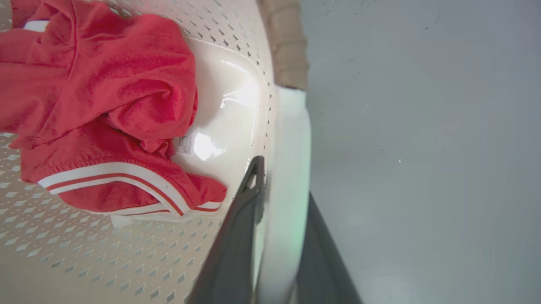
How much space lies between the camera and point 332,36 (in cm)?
20.5

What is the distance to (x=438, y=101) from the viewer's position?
209 millimetres

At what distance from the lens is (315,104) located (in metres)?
0.222

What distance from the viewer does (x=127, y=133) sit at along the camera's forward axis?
20.4cm

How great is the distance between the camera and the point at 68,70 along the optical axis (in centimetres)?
16.1

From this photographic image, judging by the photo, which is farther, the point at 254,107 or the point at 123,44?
the point at 254,107

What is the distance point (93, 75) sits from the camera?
16.4 centimetres

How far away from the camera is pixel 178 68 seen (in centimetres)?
19.0

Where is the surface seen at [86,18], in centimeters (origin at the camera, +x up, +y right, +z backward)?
(10.5, -14.4, -15.8)

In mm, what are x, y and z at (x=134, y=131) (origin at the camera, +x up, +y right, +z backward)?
(17, -121, -187)

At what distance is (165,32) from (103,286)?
0.722 feet

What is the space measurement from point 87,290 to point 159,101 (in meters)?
0.165

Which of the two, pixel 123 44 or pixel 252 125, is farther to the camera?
pixel 252 125

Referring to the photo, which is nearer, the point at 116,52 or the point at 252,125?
the point at 116,52

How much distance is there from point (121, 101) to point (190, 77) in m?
0.062

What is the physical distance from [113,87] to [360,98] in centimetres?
22.7

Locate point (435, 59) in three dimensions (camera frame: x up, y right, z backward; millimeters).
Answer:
(90, 164, -200)

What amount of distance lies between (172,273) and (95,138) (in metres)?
0.136

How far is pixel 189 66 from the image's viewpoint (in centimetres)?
19.7

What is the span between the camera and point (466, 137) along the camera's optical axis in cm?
21.4

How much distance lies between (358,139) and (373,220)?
10.1 centimetres
